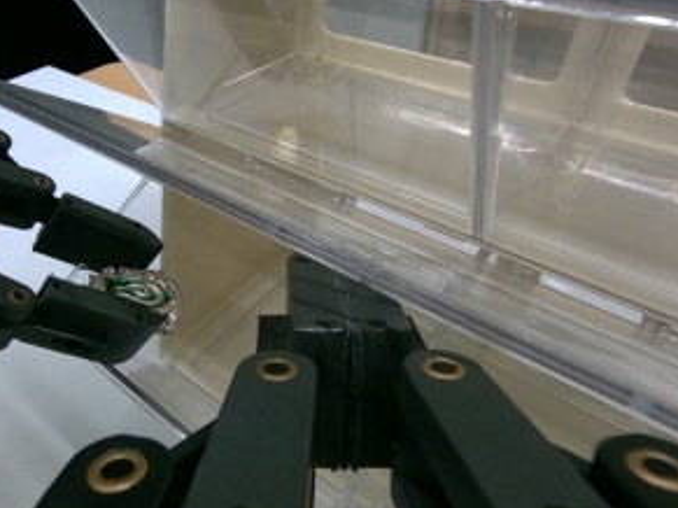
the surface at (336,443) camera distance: 84 mm.
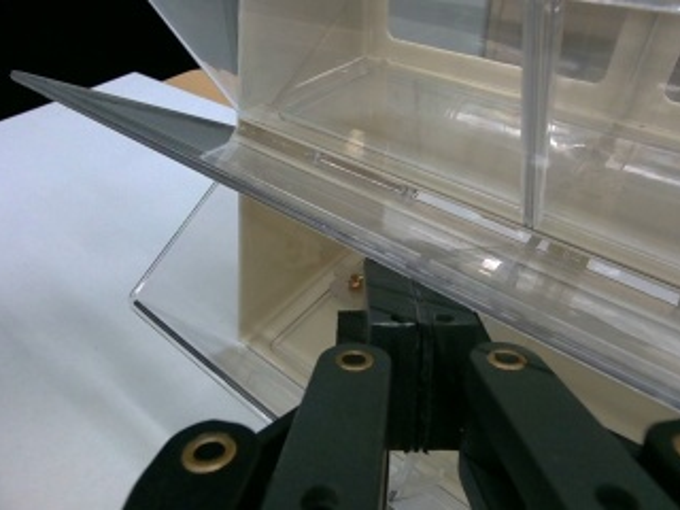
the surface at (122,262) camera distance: 331 mm.
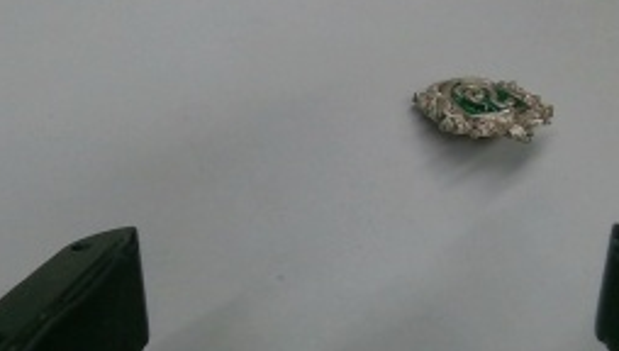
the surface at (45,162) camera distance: 143 mm.
